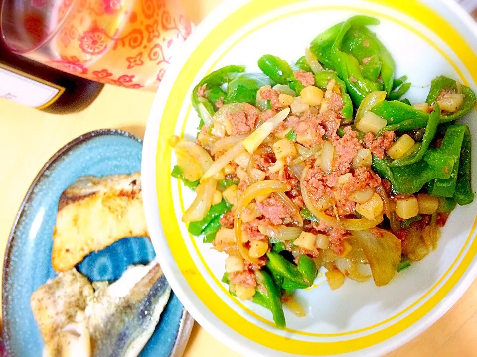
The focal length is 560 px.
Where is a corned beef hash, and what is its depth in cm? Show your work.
Location: (321, 167)
Endpoints: (182, 219), (473, 107)
Size in pixels = sqrt((473 - 182)^2 + (219 - 107)^2) = 312 px
True size ≈ 16.4 cm
Depth = focal length * true size / size in pixels = 560 * 16.4 / 312 = 29.4 cm
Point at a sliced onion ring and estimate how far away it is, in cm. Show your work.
Location: (334, 219)
Endpoints: (301, 195), (368, 228)
Size in pixels = sqrt((368 - 301)^2 + (228 - 195)^2) = 75 px
True size ≈ 3.8 cm
Depth = focal length * true size / size in pixels = 560 * 3.8 / 75 = 28.4 cm
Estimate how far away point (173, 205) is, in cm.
32.4
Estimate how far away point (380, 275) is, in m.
0.281
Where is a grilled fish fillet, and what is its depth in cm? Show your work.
Location: (96, 216)
Endpoints: (51, 255), (139, 180)
Size in pixels = sqrt((139 - 51)^2 + (255 - 180)^2) = 116 px
True size ≈ 8.0 cm
Depth = focal length * true size / size in pixels = 560 * 8.0 / 116 = 38.6 cm
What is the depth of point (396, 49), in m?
0.295
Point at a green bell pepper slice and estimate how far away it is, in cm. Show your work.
Location: (352, 63)
Endpoints: (348, 20), (358, 106)
Size in pixels = sqrt((358 - 348)^2 + (106 - 20)^2) = 87 px
True size ≈ 4.6 cm
Depth = focal length * true size / size in pixels = 560 * 4.6 / 87 = 29.6 cm
